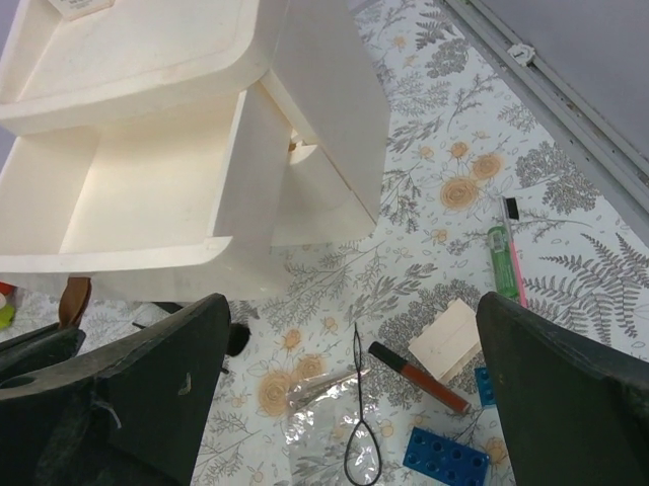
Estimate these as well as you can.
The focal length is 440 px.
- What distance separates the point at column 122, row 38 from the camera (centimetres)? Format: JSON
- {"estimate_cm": 37.1}
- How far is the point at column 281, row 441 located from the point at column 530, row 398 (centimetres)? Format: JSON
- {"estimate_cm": 36.9}
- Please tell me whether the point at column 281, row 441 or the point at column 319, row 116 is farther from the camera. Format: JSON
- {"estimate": "point at column 281, row 441"}
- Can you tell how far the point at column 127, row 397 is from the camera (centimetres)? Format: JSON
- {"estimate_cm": 8.6}
